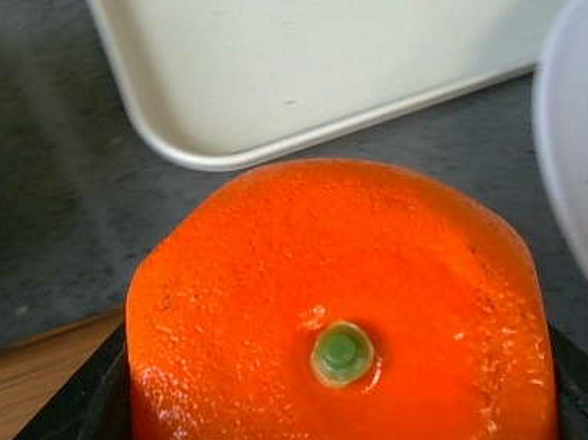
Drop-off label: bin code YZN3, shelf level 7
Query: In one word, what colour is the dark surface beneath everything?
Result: Grey
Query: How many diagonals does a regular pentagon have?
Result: A regular pentagon has five diagonals.
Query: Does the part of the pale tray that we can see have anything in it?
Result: No, the visible part of the tray is empty.
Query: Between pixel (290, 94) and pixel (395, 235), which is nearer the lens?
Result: Out of pixel (395, 235) and pixel (290, 94), closest to the camera is pixel (395, 235).
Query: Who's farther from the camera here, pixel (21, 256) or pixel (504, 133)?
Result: Between pixel (21, 256) and pixel (504, 133), the greater distance from the camera belongs to pixel (504, 133).
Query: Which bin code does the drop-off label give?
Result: The label gives the bin code YZN3.
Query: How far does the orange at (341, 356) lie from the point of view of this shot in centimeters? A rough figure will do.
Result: The orange at (341, 356) is at a depth of 8 centimetres.
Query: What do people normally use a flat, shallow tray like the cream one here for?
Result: It is normally used for holding or carrying things such as food.
